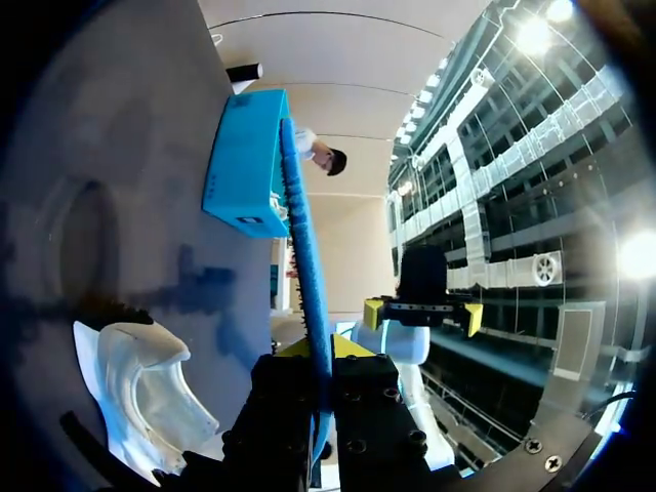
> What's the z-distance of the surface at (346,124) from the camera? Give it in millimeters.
2053 mm
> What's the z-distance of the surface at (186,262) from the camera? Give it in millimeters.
314 mm
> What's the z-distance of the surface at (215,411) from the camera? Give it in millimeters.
336 mm
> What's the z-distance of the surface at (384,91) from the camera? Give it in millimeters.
1524 mm
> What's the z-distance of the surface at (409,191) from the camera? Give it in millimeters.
6934 mm
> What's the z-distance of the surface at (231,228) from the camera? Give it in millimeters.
520 mm
